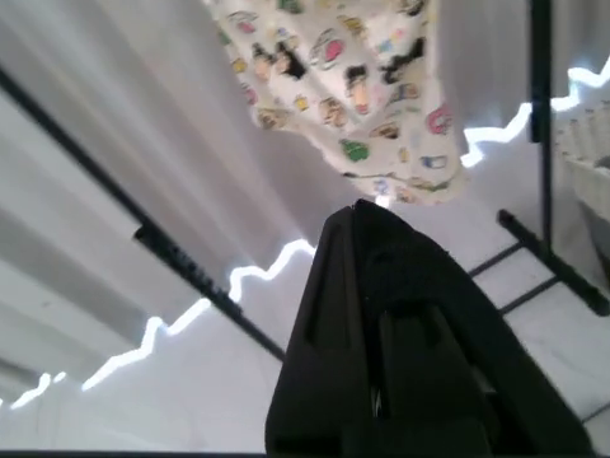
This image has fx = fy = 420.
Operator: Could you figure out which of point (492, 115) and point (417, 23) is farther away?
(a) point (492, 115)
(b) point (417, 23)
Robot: a
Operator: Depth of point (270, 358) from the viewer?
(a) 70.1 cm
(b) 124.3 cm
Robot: b
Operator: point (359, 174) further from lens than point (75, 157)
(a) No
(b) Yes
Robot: b
